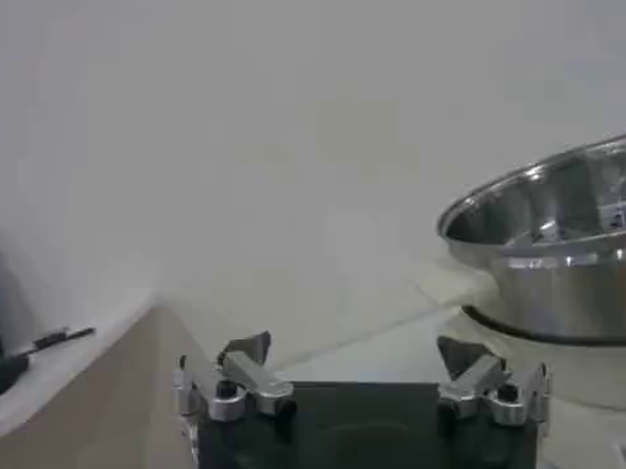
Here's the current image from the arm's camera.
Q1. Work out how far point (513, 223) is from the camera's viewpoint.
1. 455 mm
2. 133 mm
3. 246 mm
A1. 1

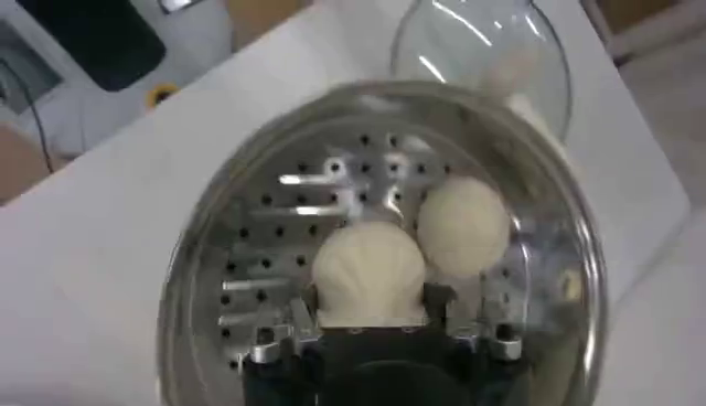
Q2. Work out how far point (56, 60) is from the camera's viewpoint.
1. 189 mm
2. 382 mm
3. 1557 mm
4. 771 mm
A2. 4

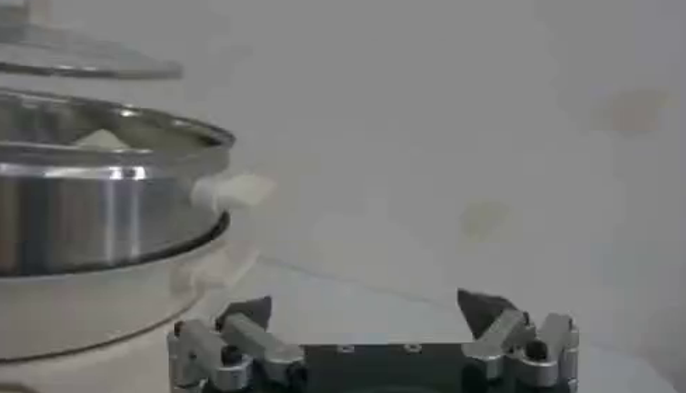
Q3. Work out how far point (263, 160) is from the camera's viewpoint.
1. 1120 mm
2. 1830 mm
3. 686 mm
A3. 3

